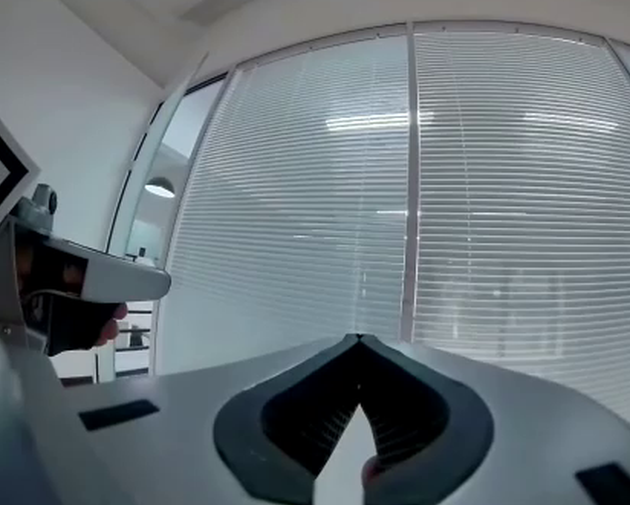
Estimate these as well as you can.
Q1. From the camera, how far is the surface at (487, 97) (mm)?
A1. 540

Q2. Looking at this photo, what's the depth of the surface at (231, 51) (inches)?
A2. 50.6

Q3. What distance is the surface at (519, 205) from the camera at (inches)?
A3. 18.7

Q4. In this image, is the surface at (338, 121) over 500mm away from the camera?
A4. Yes.

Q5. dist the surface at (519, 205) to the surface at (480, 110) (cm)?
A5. 35.6

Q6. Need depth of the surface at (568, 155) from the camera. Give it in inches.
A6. 15.8

